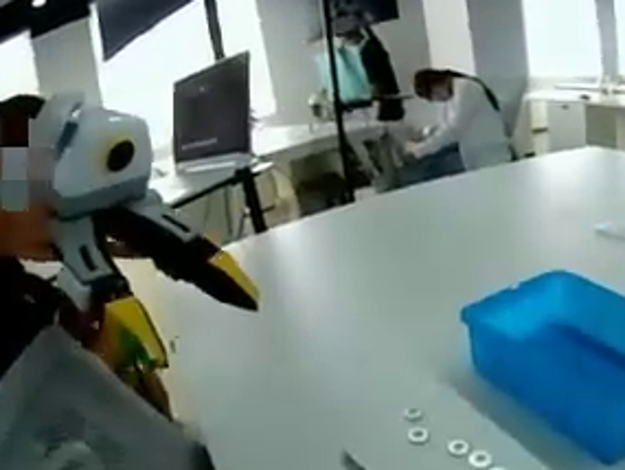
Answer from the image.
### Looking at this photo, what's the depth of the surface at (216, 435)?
approx. 0.35 m

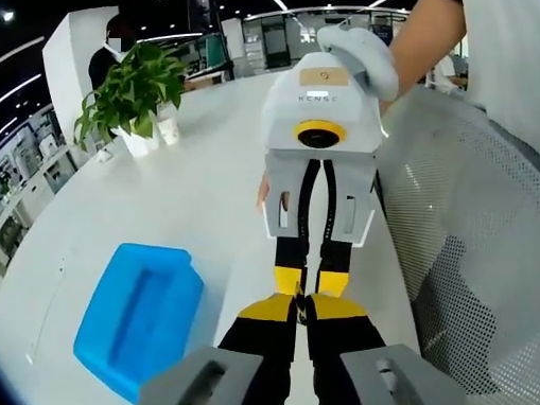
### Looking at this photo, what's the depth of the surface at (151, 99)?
approx. 0.52 m

